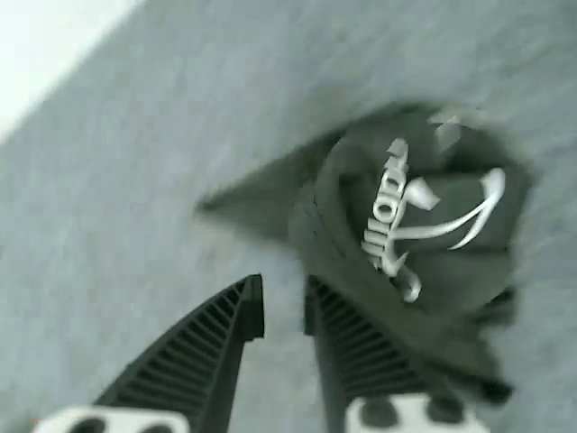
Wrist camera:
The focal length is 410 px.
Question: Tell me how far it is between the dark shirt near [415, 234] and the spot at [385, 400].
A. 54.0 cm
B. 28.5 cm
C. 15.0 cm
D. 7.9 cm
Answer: C.

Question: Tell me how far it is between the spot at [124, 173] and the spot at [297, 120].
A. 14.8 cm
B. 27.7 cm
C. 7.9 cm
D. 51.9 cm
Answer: A.

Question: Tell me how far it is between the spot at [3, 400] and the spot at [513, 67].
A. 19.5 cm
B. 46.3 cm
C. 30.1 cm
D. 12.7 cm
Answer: B.

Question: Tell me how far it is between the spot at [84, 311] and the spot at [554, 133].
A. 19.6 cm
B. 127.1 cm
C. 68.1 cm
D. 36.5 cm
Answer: D.

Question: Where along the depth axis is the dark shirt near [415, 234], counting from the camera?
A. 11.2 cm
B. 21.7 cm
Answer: B.

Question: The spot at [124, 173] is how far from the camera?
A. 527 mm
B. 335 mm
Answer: B.

